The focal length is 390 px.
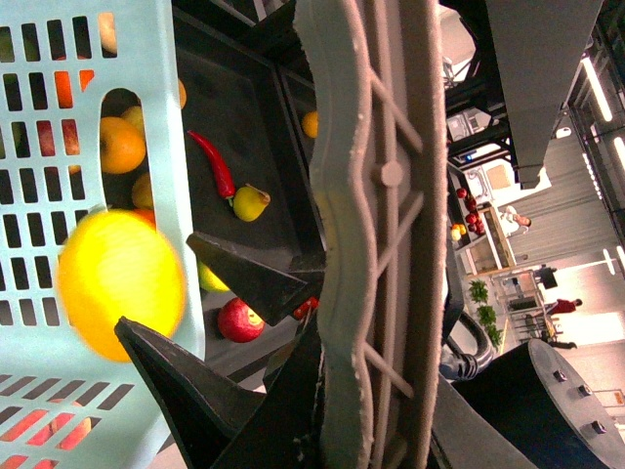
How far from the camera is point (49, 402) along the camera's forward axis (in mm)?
217

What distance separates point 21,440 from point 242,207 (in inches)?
23.60

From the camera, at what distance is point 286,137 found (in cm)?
98.5

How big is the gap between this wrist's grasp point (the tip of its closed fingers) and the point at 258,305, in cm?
6.1

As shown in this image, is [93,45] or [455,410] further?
[93,45]

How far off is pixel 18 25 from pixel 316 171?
10.38 inches

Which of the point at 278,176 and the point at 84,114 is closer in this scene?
the point at 84,114

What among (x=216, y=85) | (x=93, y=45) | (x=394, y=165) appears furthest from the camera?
(x=216, y=85)

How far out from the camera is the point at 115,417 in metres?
0.197

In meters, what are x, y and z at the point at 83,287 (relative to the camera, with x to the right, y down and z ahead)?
(-0.111, 0.024, 0.188)

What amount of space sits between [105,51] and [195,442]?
22.6 centimetres

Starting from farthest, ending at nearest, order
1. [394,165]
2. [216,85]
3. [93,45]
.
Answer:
[216,85]
[93,45]
[394,165]

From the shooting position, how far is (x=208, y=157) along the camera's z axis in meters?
0.763

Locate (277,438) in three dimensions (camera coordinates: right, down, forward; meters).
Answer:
(-0.005, 0.032, 0.061)

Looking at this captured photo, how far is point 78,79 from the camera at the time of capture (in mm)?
224

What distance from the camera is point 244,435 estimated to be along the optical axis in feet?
0.200

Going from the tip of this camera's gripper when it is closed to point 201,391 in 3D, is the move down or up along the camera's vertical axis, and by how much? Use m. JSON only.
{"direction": "down", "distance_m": 0.024}

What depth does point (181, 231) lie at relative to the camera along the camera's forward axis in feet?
0.723

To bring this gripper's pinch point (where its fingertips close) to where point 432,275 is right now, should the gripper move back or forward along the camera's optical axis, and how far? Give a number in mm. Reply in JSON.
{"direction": "back", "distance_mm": 37}

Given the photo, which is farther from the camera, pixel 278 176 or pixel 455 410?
pixel 278 176

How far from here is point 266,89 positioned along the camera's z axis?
1.002 metres

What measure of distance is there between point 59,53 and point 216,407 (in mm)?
234

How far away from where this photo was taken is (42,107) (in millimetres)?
247

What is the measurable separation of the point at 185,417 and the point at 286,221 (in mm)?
830

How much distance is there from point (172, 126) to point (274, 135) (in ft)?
2.619

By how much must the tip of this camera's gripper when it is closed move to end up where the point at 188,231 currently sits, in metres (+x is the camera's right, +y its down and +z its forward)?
(-0.080, -0.025, 0.123)

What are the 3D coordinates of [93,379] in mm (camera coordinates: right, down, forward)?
(-129, 83, 227)
